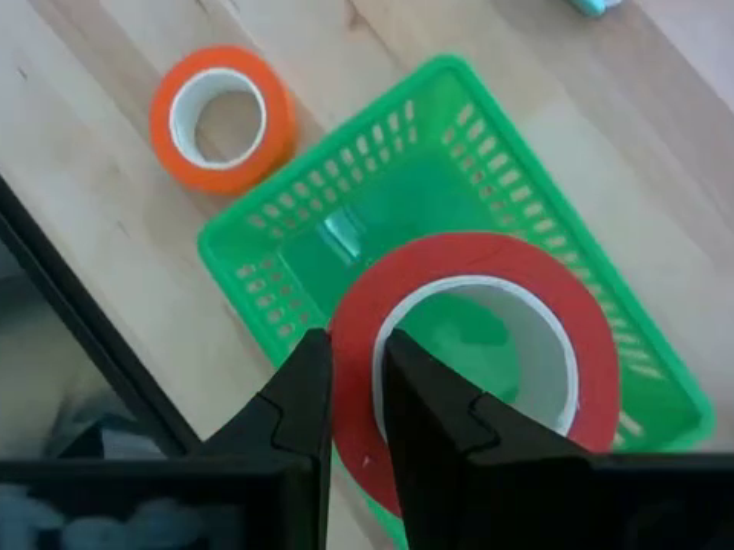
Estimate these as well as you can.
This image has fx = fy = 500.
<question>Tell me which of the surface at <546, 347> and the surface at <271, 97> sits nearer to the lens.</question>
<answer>the surface at <546, 347></answer>
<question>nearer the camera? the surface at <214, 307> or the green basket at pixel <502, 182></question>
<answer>the green basket at pixel <502, 182></answer>
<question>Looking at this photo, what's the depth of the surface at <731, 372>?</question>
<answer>0.235 m</answer>
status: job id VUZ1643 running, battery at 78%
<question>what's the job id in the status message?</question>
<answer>it's VUZ1643</answer>
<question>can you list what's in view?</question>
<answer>there's a red roll of tape held in a black gripper, an orange roll of tape, a green basket and a wooden table, plus a bit of something teal at the top edge.</answer>
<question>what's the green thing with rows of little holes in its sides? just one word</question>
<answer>basket</answer>
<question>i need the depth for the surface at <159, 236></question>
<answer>0.236 m</answer>
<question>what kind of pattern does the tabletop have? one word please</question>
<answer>woodgrain</answer>
